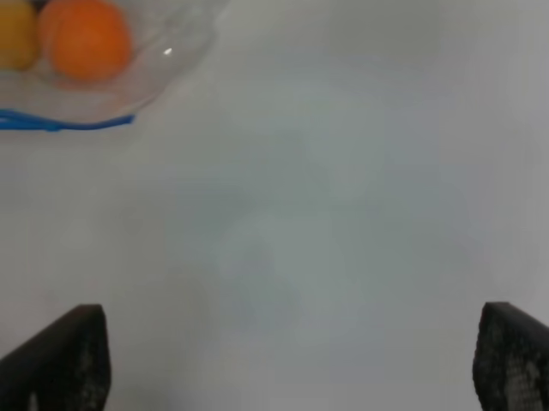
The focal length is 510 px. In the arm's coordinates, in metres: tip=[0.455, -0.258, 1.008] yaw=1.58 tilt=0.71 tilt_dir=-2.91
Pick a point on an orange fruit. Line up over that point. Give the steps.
Orange fruit: pixel (84, 38)
Where the gripper would land: (348, 359)
Offset right in the image ≈ -0.191 m
Offset up in the image ≈ 0.242 m
Image right, in the arm's axes = (cos(yaw), sin(yaw)) = (cos(1.58), sin(1.58)) = (-0.009, 1.000)
Image up, in the arm's axes = (-sin(yaw), cos(yaw)) = (-1.000, -0.009)
Move = offset right * image right + offset up * image up = -0.191 * (-0.009, 1.000) + 0.242 * (-1.000, -0.009) = (-0.240, -0.193) m
Target = tip + move = (0.455, -0.258) + (-0.240, -0.193) = (0.215, -0.451) m
Length of the move = sqrt((-0.240)^2 + (-0.193)^2) = 0.308 m
Lined up before moving (within 0.02 m)? 0.308 >= 0.02, so no
